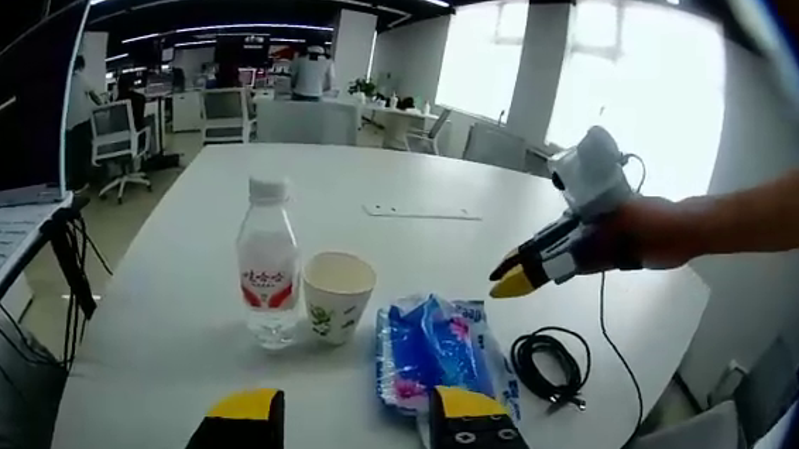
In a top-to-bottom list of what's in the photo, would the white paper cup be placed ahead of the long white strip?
No.
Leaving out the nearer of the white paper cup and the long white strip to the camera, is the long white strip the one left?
Yes.
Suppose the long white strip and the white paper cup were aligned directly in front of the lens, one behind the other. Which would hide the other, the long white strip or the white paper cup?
The white paper cup.
